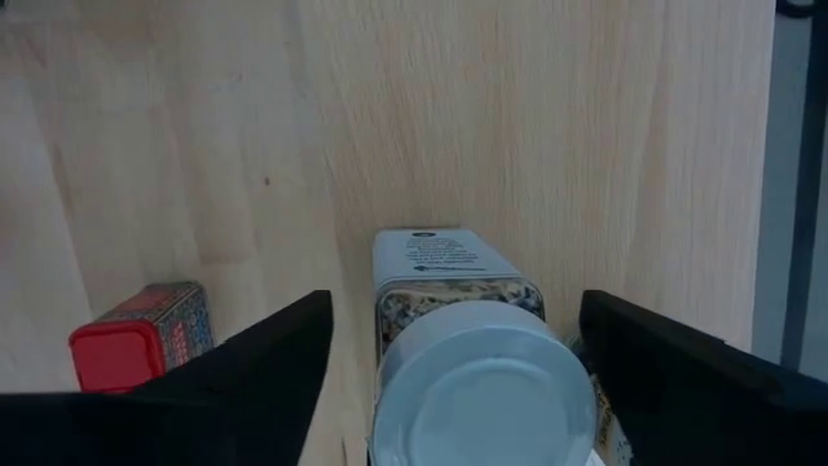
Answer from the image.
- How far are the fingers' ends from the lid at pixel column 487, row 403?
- 3.5 cm
